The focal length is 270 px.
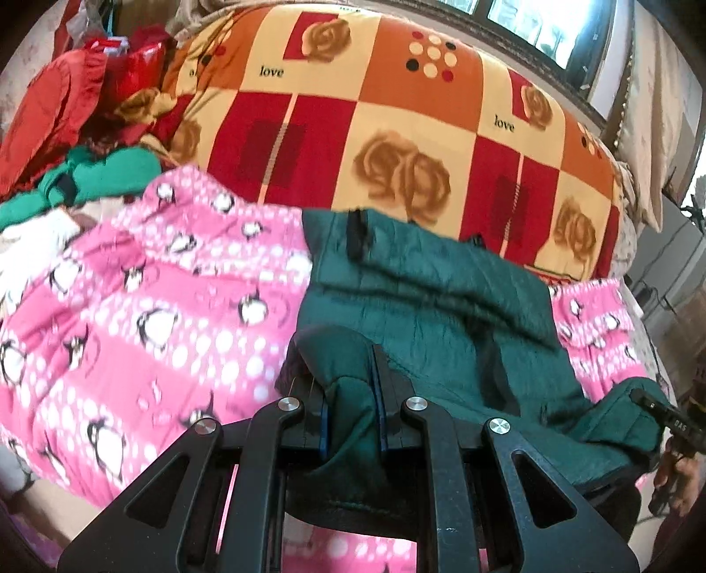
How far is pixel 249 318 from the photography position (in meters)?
0.28

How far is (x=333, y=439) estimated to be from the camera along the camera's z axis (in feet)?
0.27

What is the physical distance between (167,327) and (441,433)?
27.7 cm

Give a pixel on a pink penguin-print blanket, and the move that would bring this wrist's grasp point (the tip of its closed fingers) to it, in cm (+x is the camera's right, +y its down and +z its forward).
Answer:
(132,318), offset (-23.8, -0.3, 9.7)

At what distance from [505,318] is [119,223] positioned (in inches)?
22.39

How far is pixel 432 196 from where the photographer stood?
1.640 ft

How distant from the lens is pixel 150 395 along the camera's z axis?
188 millimetres

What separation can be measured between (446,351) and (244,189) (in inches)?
17.63

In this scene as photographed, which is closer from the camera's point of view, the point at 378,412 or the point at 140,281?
the point at 378,412

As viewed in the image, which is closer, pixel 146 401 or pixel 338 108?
pixel 146 401

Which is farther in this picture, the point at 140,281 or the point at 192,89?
the point at 192,89

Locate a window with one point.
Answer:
(551, 26)

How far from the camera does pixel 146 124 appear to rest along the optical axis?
1.141ft

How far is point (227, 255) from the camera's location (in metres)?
0.34

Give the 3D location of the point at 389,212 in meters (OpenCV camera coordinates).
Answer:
(0.076, -0.147, 0.502)

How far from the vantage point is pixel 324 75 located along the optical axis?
0.43 metres

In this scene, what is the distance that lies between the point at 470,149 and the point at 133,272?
0.64 meters

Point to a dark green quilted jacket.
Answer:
(441, 290)

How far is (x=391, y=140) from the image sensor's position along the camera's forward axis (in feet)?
1.54

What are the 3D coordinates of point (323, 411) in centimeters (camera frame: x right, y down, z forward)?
(-0.9, 4.0, 8.2)
